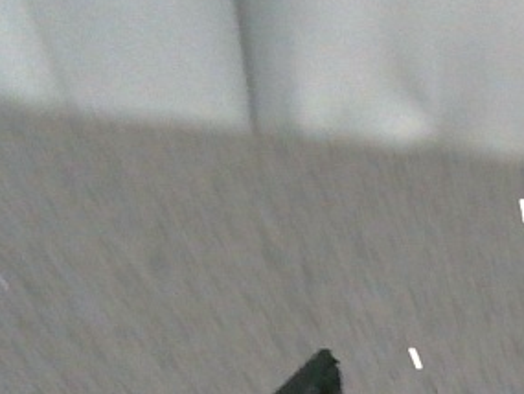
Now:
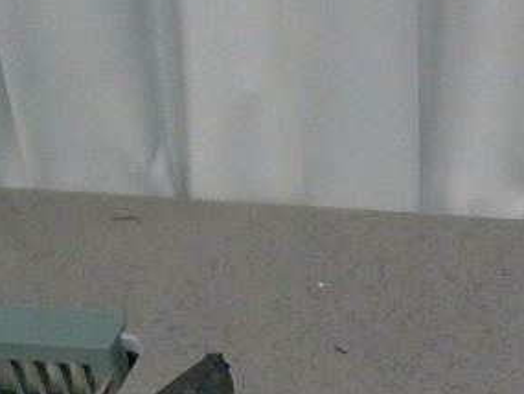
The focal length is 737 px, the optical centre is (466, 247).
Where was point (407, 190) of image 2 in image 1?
[225, 92]
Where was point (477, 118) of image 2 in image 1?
out of view
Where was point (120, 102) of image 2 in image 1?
out of view
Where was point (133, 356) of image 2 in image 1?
out of view
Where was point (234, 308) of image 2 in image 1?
out of view
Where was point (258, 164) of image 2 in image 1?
out of view
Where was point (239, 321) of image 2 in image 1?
out of view
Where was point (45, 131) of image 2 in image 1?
out of view
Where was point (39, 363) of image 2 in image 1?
out of view
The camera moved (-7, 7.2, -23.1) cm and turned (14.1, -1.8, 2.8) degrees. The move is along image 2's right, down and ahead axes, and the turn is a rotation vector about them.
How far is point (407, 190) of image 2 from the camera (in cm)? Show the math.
Same point in image 1: (225, 92)
Lens distortion: small
Corrected for the turn = (225, 92) rotated by (-14.1, 1.8, -2.8) degrees = (252, 287)
Parallax in x = 252 - 407 = -155 px
Pixels from centre = 252 - 466 = -214 px
Depth = (focal length * move right - pixels from centre * move ahead) / parallax = (737 * (-7) - (-214) * (-23.1)) / (-155) = (-5159 - 4943.4) / (-155) = -10102.4 / (-155) = 65.2 cm
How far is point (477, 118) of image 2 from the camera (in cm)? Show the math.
Same point in image 1: out of view, so can't triangulate
Depth ≈ 61.6 cm
